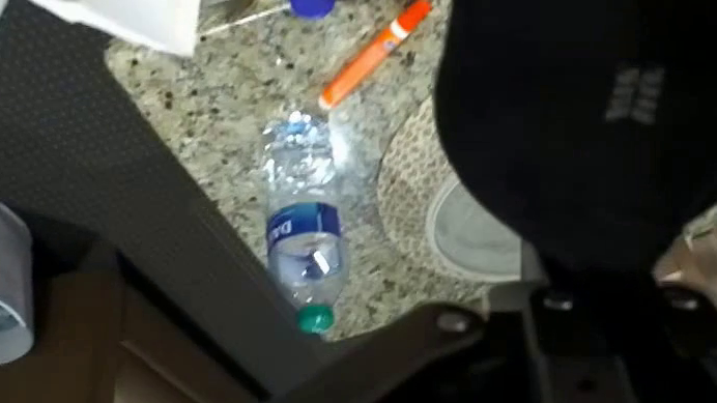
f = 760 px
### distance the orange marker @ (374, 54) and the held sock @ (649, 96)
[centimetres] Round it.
50 centimetres

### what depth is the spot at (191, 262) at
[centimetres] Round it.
209 centimetres

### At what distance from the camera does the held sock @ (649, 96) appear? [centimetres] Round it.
11 centimetres

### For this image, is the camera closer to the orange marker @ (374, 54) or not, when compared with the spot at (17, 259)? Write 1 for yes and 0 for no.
1

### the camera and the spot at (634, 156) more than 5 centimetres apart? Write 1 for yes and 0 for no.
1

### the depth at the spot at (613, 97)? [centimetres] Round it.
11 centimetres

